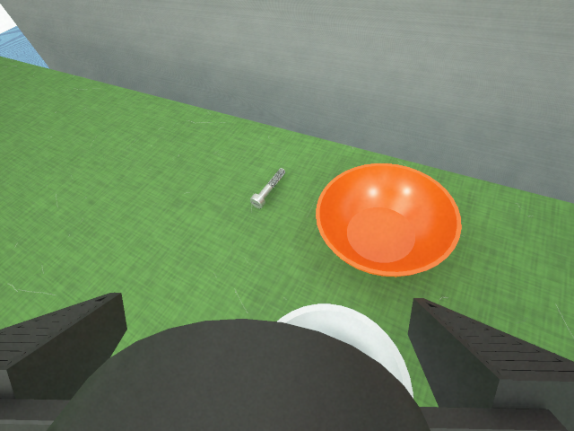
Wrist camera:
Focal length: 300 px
What depth would a depth sensor at the camera report for the bowl at (388, 219)?
275mm
What's the distance to the surface at (39, 12) from the camera position?
929mm
please estimate depth for the surface at (204, 118)
414mm
Depth order question: does the bolt at (259, 198) come after the surface at (247, 63) going away from the camera? Answer yes or no.
No
Find the distance between the surface at (438, 85) and the camera.
508mm
how far away is the surface at (419, 83) from the camera in this shot
521mm
So is the surface at (338, 57) further from the camera than 900mm, would you say? Answer yes or no.
No
